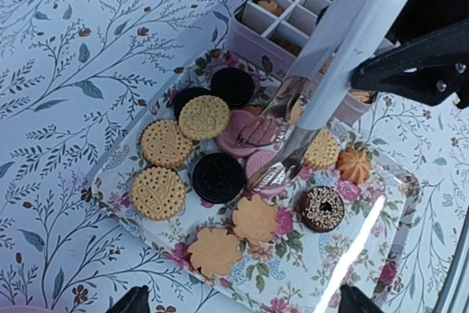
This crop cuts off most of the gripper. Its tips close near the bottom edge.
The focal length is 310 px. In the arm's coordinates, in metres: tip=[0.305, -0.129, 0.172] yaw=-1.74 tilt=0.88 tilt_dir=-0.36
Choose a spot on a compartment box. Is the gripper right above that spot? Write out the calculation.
Compartment box: at (292, 12)
Where the gripper would land: (203, 286)
Gap right in the image ≈ 0.086 m
Gap up in the image ≈ 0.294 m
Image right, in the arm's axes = (cos(yaw), sin(yaw)) = (cos(-1.74), sin(-1.74)) = (-0.168, -0.986)
Image up, in the arm's axes = (-sin(yaw), cos(yaw)) = (0.986, -0.168)
Move = gap right * image right + gap up * image up = 0.086 * (-0.168, -0.986) + 0.294 * (0.986, -0.168) = (0.275, -0.134) m
Target = tip + move = (0.305, -0.129) + (0.275, -0.134) = (0.580, -0.263) m
Length of the move = sqrt(0.275^2 + (-0.134)^2) = 0.306 m
Lined up (within 0.02 m)? 0.306 >= 0.02, so no
